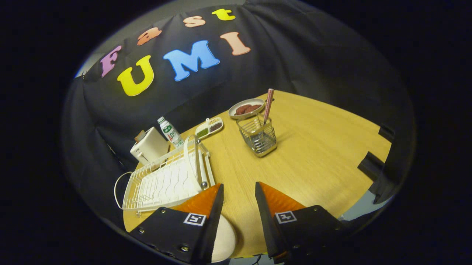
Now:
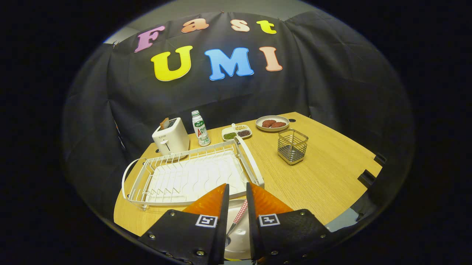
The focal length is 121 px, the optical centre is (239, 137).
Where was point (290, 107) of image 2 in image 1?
[272, 86]
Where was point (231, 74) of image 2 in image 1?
[195, 69]
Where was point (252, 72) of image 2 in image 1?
[217, 61]
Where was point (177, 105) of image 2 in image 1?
[152, 114]
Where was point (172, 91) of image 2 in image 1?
[145, 102]
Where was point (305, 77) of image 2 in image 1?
[279, 52]
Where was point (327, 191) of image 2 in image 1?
[310, 192]
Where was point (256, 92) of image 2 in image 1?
[227, 80]
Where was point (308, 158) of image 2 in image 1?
[285, 144]
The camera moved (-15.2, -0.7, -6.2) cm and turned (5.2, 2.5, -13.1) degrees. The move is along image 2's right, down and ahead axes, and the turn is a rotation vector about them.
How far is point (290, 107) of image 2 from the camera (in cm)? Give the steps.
Same point in image 1: (272, 86)
Lens distortion: too large to triangulate
Depth by eye: about 101.7 cm
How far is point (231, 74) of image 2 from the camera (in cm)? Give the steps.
Same point in image 1: (195, 69)
Lens distortion: too large to triangulate
Depth by eye: about 77.4 cm
